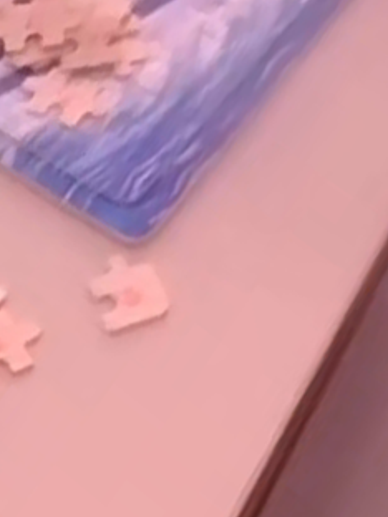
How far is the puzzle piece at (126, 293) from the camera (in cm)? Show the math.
Edge pixels: (114, 255), (141, 324)
Physical size ≈ 2.9 cm
Size in pixels = sqrt((141 - 114)^2 + (324 - 255)^2) = 74 px
Focal length ≈ 1220 px
Distance from the camera = focal length * physical size / size in pixels = 1220 * 2.9 / 74 = 47.8 cm
